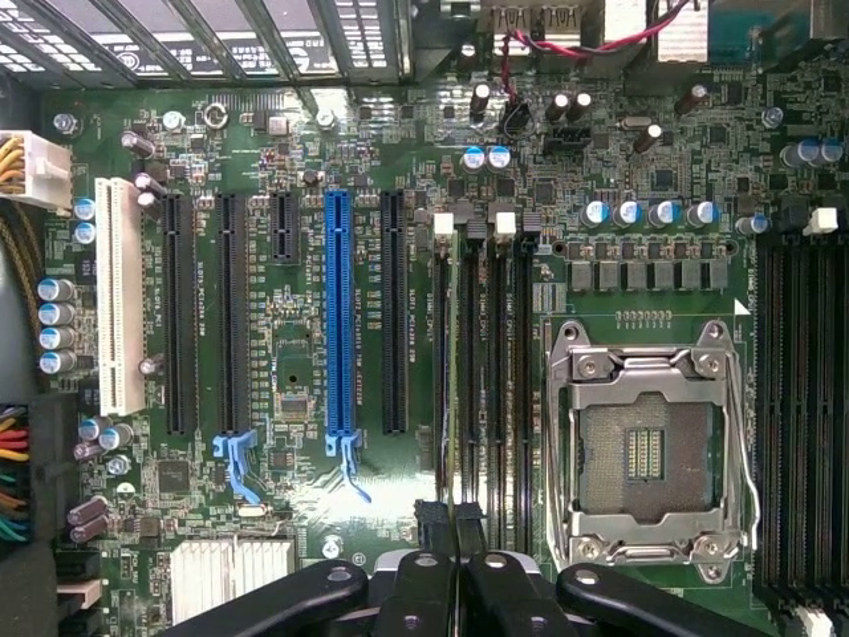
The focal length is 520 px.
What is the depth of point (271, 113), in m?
0.20
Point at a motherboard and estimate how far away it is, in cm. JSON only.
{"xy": [376, 305], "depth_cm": 20.1}
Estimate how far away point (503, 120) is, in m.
0.19
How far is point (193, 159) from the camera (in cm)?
20.0
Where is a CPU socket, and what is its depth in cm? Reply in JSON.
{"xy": [650, 485], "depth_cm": 20.0}
